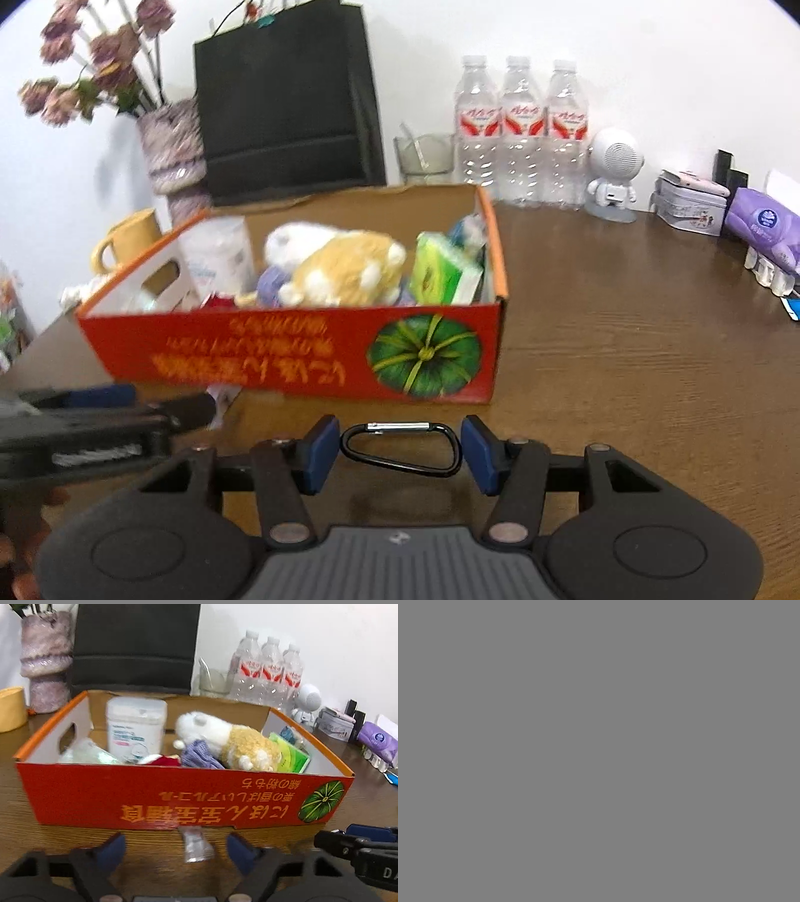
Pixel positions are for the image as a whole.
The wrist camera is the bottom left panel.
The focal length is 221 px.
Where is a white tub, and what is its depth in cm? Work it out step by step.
Pixel: (134, 729)
Edges: (106, 730), (164, 730)
Size in the image = 164 - 106 = 58 px
True size: about 6.6 cm
Depth = focal length * true size / size in the image = 221 * 6.6 / 58 = 25.1 cm
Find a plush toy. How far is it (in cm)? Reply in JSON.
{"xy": [234, 740], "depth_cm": 23.7}
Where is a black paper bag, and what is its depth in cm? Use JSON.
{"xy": [136, 637], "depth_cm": 36.3}
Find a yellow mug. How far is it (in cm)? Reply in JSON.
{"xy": [3, 709], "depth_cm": 31.9}
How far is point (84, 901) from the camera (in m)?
0.06
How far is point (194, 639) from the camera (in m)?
0.36
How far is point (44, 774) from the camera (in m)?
0.14
